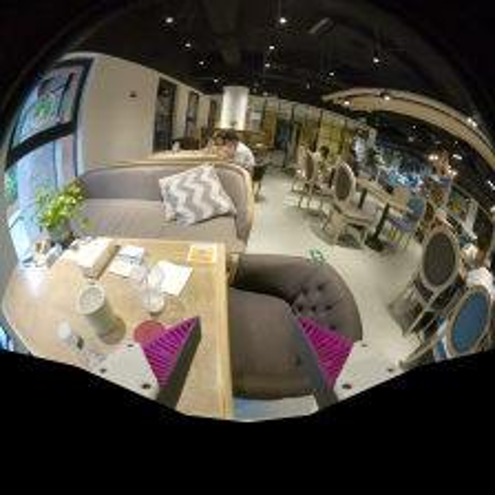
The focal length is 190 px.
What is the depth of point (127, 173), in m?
1.336
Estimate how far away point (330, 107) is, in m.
4.347
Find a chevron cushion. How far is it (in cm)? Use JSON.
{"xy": [197, 197], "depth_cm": 124.6}
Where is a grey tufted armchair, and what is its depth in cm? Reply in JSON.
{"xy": [266, 292], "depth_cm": 88.0}
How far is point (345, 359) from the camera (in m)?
0.083
